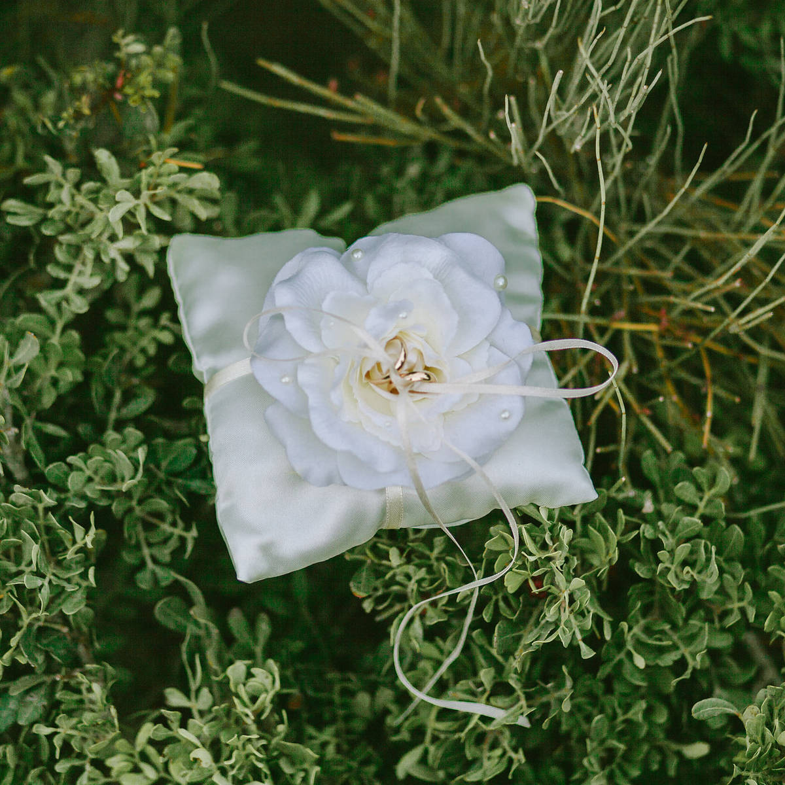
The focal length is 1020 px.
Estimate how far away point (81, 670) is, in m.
0.470
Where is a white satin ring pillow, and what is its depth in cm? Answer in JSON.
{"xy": [263, 464], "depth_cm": 44.4}
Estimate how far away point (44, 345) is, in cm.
48.9
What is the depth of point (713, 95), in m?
0.615
